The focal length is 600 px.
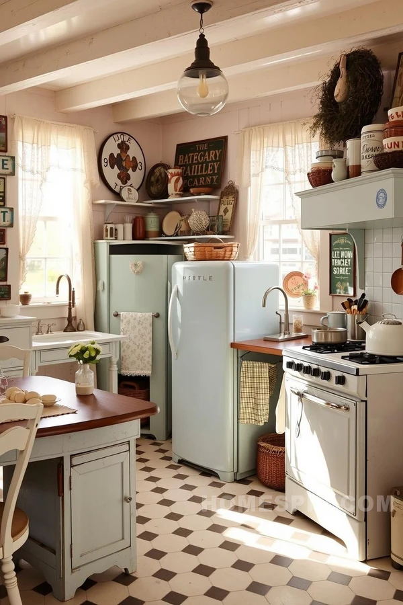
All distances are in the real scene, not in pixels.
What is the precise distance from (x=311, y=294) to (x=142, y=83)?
2.12 metres

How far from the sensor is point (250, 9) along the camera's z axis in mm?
3033

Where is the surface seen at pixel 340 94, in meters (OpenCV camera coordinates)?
(0.86, -1.29, 3.71)

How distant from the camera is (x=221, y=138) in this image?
17.7ft

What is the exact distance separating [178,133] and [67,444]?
13.2ft

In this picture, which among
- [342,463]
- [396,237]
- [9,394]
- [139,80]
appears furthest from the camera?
[139,80]

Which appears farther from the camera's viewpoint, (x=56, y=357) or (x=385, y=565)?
(x=56, y=357)

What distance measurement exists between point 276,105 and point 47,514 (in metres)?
3.72

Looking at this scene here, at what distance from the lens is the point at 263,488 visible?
13.5 feet

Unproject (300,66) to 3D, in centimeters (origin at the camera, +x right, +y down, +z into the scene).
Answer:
(73, -174, 441)

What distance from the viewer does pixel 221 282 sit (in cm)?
423

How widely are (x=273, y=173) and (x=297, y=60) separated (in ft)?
3.26

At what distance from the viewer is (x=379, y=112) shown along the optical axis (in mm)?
3732

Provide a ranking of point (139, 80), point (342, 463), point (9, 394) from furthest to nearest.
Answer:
point (139, 80) → point (342, 463) → point (9, 394)

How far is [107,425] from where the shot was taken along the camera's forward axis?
2598 mm

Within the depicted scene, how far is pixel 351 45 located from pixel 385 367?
2.10m

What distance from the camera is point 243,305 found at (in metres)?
4.31

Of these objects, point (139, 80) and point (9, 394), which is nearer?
point (9, 394)

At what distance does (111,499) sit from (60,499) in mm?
263

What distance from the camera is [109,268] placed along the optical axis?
212 inches

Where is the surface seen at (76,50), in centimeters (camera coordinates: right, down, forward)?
(-82, -165, 391)

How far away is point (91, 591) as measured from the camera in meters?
2.78

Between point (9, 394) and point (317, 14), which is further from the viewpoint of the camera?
point (317, 14)
